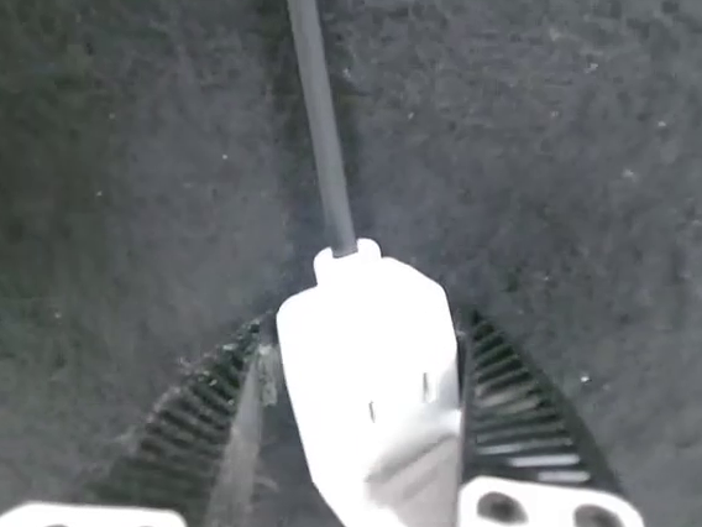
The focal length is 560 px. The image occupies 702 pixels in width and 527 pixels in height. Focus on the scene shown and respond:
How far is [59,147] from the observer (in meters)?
0.101

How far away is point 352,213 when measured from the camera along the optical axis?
0.110 m

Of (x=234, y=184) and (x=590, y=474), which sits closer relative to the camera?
(x=590, y=474)

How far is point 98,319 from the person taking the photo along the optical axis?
0.119 metres

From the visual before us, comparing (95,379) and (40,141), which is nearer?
(40,141)

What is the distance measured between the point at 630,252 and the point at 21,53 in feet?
0.392

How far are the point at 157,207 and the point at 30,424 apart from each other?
0.067m

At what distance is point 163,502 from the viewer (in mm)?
77

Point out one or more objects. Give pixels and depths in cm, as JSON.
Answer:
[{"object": "white two-prong plug", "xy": [370, 401], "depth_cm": 9.9}]

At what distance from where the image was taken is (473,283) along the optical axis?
0.119 m

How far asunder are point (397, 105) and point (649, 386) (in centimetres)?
8.9

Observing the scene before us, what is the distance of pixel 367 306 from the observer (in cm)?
9.6

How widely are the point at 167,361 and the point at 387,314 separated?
5.7 cm

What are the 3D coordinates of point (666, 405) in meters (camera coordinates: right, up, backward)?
(0.075, -0.033, -0.136)

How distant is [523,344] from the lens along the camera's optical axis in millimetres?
126

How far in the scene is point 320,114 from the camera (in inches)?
3.82

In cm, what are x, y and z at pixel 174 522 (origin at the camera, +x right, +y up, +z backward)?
(-2.3, -3.3, -7.2)

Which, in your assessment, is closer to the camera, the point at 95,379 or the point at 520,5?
the point at 520,5
